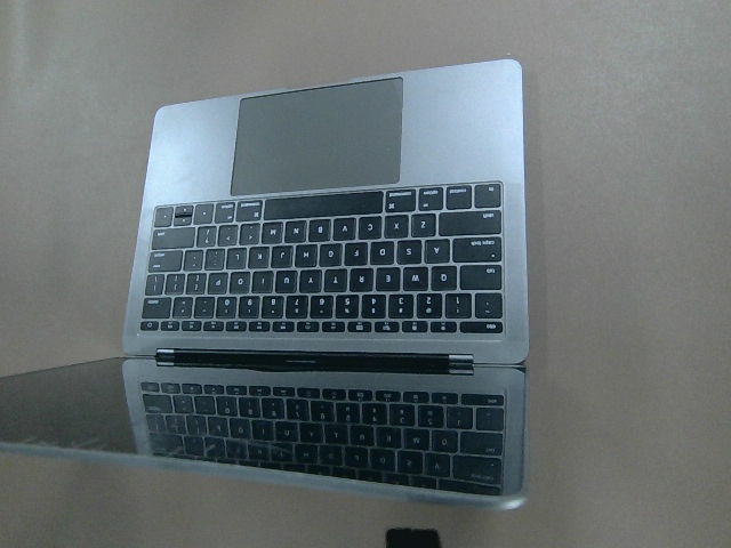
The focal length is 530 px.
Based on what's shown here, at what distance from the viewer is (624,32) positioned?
0.36 meters

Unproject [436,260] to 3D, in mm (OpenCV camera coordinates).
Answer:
(47, -8, 352)

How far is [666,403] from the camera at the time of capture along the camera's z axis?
0.993 feet

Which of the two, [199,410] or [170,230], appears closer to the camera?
[199,410]

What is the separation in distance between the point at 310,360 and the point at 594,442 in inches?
7.30

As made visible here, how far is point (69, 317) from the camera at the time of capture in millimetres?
445

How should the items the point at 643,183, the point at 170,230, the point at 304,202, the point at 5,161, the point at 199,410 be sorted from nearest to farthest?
the point at 199,410, the point at 643,183, the point at 304,202, the point at 170,230, the point at 5,161

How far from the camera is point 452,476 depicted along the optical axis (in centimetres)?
15.6

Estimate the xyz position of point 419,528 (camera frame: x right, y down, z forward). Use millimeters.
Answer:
(32, 156, 321)

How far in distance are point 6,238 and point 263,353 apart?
0.30m

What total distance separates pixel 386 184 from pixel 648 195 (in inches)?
6.65

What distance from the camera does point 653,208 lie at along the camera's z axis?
0.33 meters

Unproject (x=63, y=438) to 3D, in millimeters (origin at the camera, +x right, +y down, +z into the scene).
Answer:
(-120, 66, 209)

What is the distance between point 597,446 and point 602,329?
69 millimetres

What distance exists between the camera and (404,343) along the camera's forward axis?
13.63 inches

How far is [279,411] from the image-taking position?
0.24 meters

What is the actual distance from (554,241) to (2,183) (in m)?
0.50

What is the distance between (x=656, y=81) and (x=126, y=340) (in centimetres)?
42.3

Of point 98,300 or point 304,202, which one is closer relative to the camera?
point 304,202

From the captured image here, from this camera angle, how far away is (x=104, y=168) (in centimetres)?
47.1

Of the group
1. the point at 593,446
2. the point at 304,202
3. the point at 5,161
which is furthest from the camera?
the point at 5,161

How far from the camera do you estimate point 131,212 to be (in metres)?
0.45
